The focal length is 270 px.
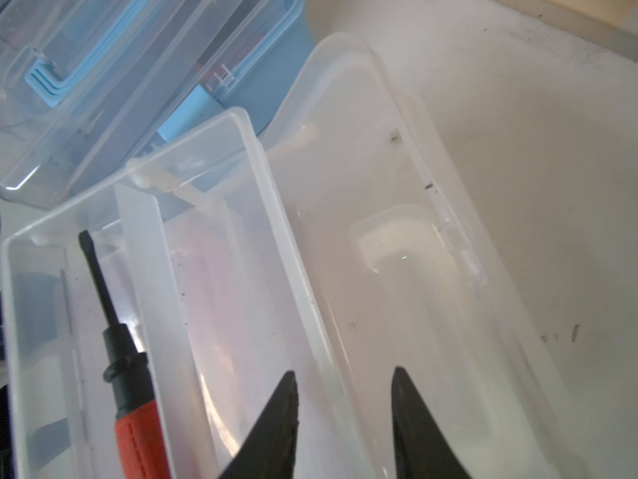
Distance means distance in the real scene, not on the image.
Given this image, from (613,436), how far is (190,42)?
1.276 feet

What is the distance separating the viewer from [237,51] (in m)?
0.21

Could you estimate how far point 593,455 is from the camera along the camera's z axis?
0.17 m

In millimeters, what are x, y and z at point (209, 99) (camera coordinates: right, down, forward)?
(-81, -98, 205)

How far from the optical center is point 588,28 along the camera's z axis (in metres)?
0.21

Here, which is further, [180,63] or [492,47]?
[492,47]

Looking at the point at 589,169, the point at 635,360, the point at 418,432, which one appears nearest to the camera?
the point at 418,432

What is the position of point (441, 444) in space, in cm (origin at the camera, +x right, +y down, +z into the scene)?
(3.0, 4.7, 6.4)

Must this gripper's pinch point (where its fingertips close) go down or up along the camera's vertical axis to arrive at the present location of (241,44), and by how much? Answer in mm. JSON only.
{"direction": "up", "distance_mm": 187}

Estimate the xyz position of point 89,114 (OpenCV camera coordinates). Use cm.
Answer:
(-15.9, -8.1, 19.4)

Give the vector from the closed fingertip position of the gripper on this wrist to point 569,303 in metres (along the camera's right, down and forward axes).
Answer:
(0.180, -0.006, 0.093)

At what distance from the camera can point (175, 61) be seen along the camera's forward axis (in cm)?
19.5

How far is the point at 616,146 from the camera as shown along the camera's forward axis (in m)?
0.19

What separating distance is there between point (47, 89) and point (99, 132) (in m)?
0.04

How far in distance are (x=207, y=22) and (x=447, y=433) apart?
1.035 feet

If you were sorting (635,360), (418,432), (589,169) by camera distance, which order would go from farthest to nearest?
(589,169) > (635,360) > (418,432)

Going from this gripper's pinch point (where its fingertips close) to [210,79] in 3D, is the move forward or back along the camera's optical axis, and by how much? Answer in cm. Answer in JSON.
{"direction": "forward", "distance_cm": 11.0}

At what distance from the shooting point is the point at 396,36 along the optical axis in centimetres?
25.2

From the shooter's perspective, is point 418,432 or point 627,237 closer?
point 418,432

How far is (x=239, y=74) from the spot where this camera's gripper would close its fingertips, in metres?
0.22

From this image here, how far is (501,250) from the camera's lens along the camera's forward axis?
8.07 inches

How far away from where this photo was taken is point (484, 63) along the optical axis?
0.745 ft

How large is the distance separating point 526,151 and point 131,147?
31.2 centimetres

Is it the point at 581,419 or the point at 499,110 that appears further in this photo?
the point at 499,110

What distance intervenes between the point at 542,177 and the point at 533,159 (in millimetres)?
16

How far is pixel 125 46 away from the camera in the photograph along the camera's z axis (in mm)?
185

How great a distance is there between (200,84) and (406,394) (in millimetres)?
226
